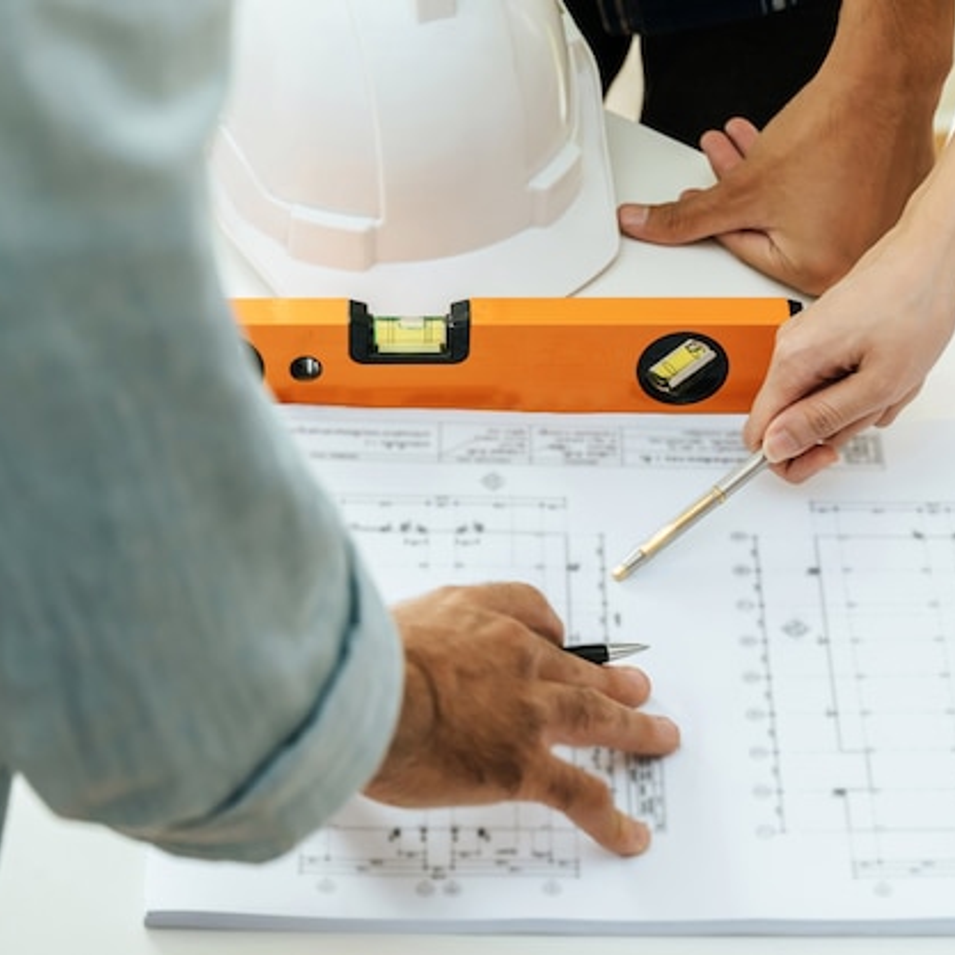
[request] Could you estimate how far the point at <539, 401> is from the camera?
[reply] Maybe 132 centimeters.
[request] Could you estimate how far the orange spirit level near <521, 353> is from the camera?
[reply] Maybe 129 centimeters.
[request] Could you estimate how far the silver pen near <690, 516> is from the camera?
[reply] Maybe 126 centimeters.
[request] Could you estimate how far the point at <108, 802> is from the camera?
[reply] Maybe 86 centimeters.
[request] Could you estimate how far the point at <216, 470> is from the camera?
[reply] Maybe 82 centimeters.
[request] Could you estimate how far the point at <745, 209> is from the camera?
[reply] Maybe 139 centimeters.
